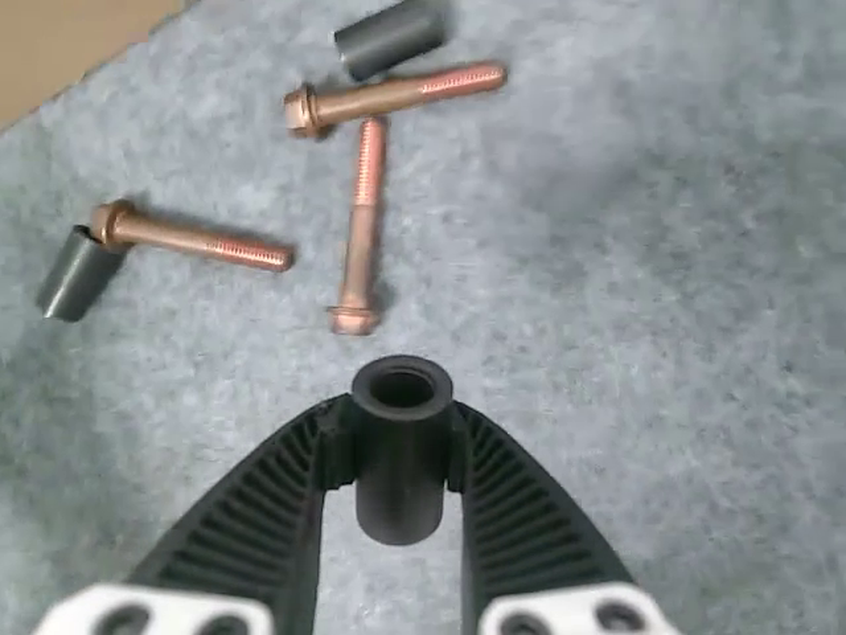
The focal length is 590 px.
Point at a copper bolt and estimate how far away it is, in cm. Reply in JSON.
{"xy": [309, 113], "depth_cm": 20.6}
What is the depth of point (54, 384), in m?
0.25
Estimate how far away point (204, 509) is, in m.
0.09
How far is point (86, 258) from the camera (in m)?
0.22
